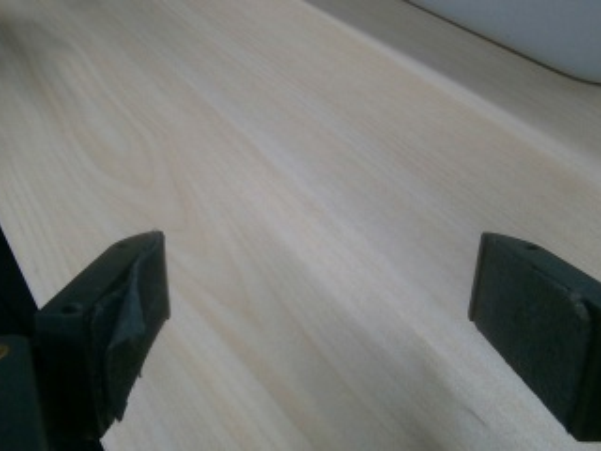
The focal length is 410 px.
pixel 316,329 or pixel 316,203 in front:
pixel 316,329
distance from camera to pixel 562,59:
17.4 centimeters
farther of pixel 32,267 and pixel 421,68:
pixel 421,68
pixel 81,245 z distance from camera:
16.7 centimeters
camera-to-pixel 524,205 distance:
15.5 centimeters
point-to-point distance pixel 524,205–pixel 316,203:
7.8 centimeters
